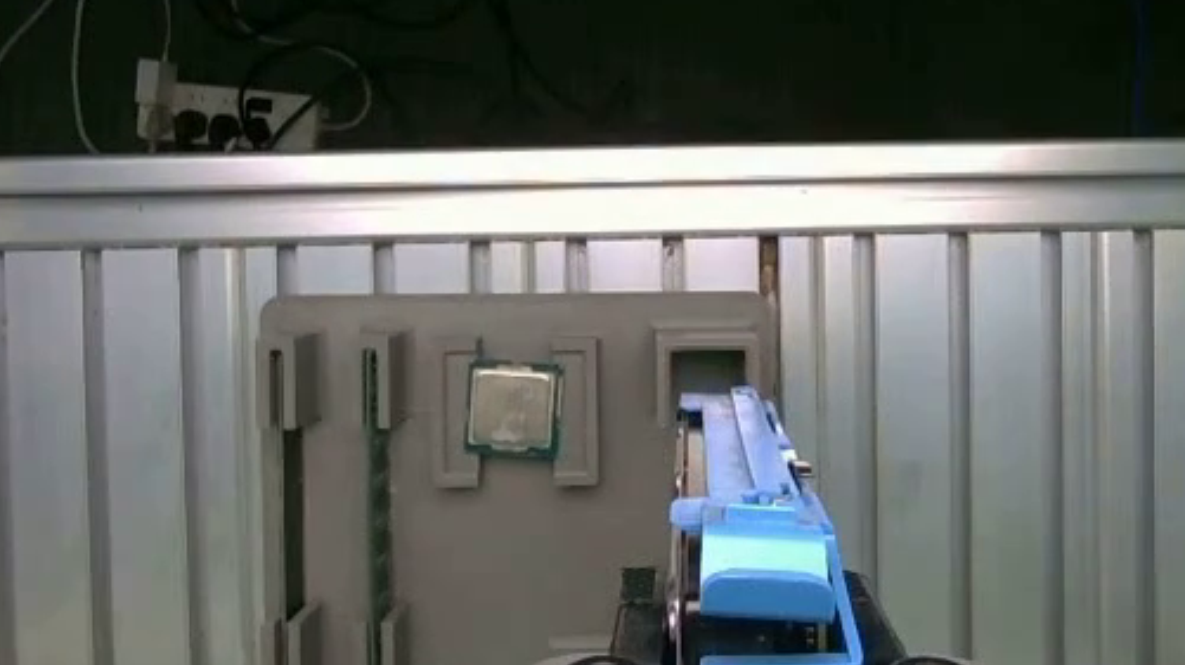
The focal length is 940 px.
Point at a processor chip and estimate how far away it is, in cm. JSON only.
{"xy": [514, 396], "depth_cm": 36.6}
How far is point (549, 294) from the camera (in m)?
0.38
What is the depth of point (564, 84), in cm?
121.3
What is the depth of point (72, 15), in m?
1.21
